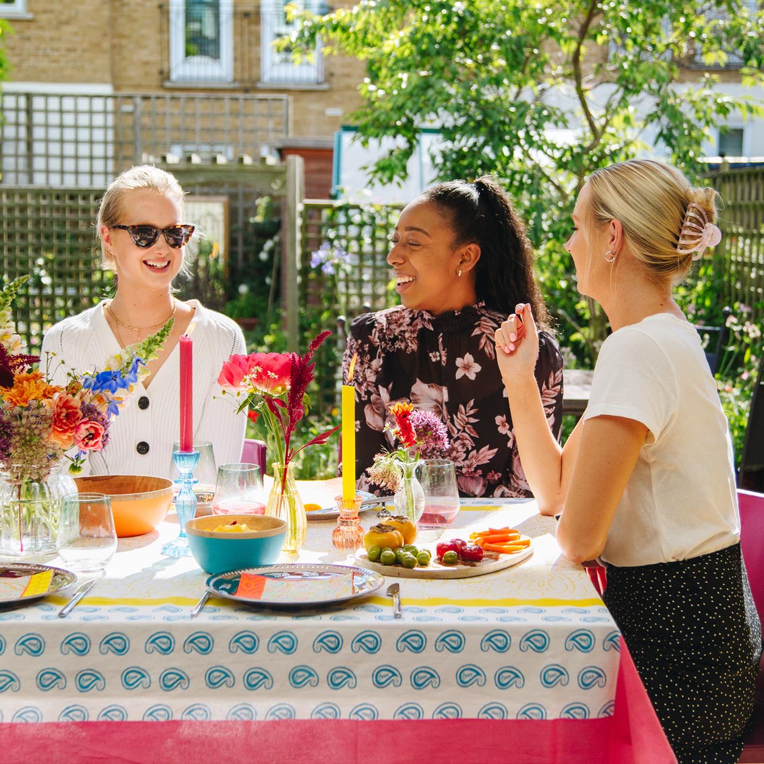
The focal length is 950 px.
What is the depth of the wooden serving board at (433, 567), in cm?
167.0
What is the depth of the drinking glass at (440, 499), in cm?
192.7
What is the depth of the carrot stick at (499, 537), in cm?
182.6
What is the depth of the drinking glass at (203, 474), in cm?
198.3
